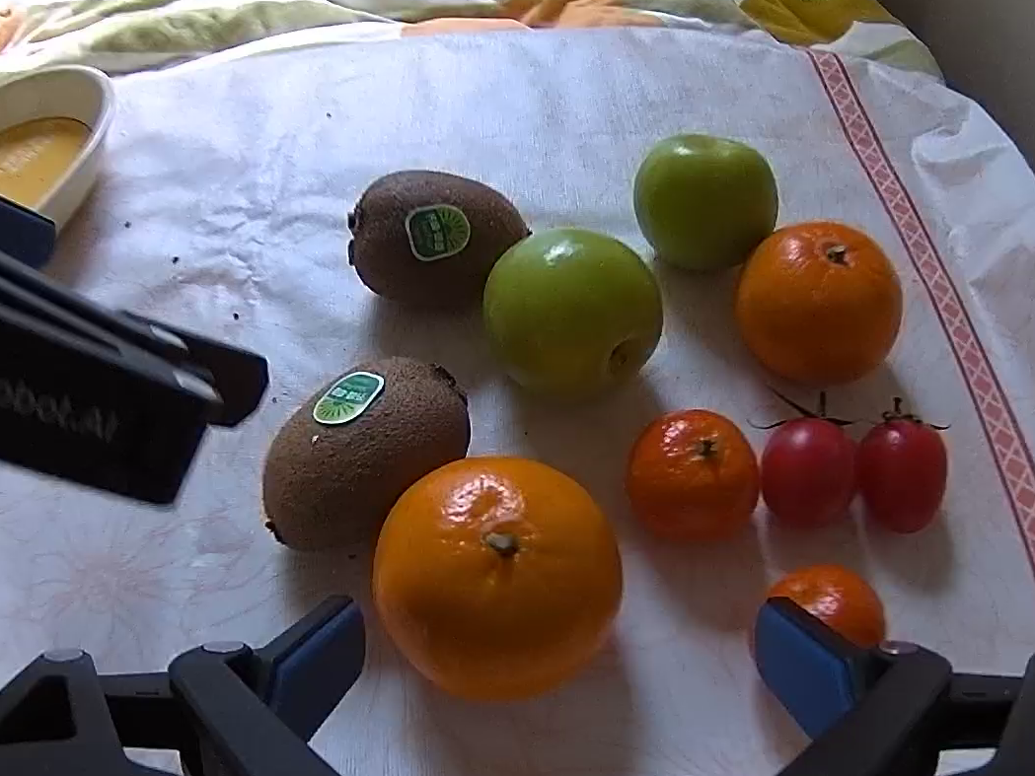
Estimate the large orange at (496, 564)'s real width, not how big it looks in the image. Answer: Looks like 5.9 centimetres.
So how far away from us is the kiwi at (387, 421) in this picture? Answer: About 19.4 centimetres from the camera.
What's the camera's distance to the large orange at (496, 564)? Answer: Looks like 16.1 centimetres.
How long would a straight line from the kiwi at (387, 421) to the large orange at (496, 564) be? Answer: Around 5.6 centimetres, point to point.
